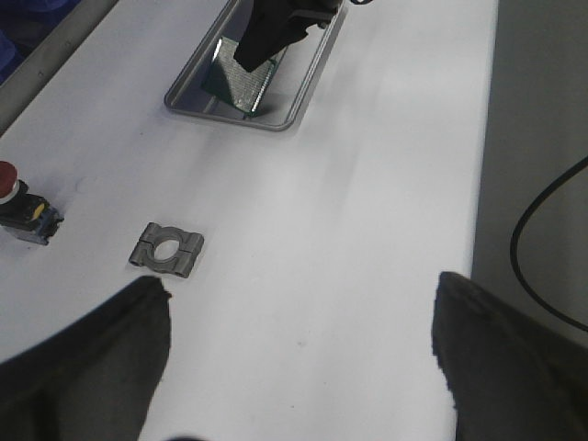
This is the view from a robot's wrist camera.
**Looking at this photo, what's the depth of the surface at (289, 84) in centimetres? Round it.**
49

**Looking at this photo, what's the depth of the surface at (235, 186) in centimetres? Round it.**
42

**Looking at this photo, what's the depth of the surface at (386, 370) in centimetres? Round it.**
32

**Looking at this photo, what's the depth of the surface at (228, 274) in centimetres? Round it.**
37

